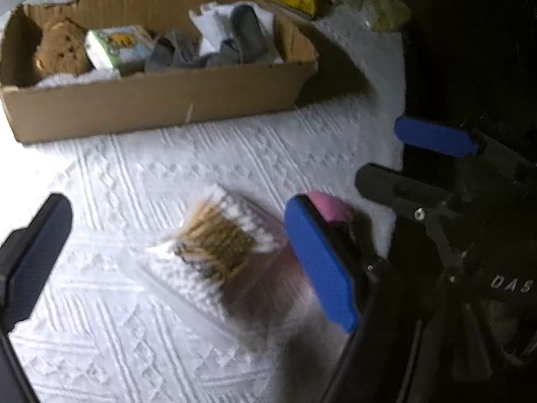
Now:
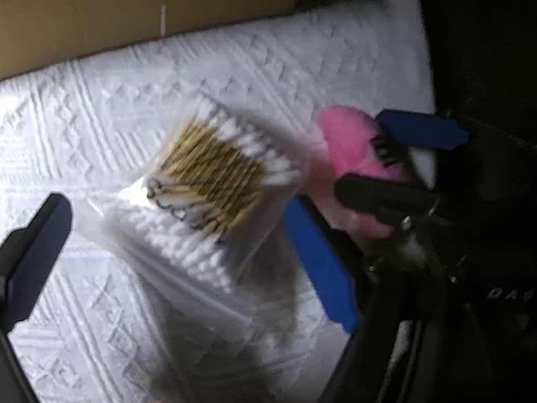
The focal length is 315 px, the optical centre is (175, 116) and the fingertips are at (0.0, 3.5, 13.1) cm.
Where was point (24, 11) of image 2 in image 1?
[84, 98]
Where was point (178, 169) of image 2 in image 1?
[197, 236]
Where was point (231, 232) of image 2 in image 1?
[229, 281]
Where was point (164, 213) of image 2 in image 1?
[186, 265]
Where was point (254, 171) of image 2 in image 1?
[248, 242]
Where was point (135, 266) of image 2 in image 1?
[157, 299]
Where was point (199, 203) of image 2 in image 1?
[210, 260]
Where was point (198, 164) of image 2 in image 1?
[212, 234]
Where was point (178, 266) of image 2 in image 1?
[191, 300]
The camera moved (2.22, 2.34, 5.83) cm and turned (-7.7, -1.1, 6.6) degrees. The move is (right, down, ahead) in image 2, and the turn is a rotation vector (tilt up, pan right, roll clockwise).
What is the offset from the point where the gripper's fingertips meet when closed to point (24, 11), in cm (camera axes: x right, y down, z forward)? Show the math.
Same point in image 1: (84, 98)
Lens distortion: too large to triangulate
Depth by eye ≈ 15.2 cm
Right of the camera ≈ -8.3 cm
Down from the camera ≈ -5.8 cm
From the fingertips = (right, down, depth) - fingertips = (-8.3, -5.8, 15.2) - (0.0, 3.5, 13.1) = (-8.3, -9.3, 2.1) cm
Is that point where the fingertips would close? no
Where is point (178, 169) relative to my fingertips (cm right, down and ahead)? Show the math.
Same point in image 1: (197, 236)
Lens distortion: small
With the camera's turn undone = (197, 236) rotated by (7.7, 1.1, -6.6) degrees = (213, 186)
Shift in x = 213 - 178 = 35 px
Pixels from centre = 213 - 175 = 38 px
Depth = (focal length * move right - pixels from centre * move ahead) / shift = (315 * 2.22 - 38 * 5.83) / 35 = (699.3 - 221.54) / 35 = 477.76 / 35 = 13.7 cm
Right of the camera = (x - centre x) * depth / focal length = (178 - 175) * 13.7 / 315 = 0.1 cm
Down from the camera = (y - centre y) * depth / focal length = (169 - 116) * 13.7 / 315 = 2.3 cm
From the fingertips = (right, down, depth) - fingertips = (0.1, 2.3, 13.7) - (0.0, 3.5, 13.1) = (0.1, -1.2, 0.6) cm
Is that point where the fingertips would close? maybe
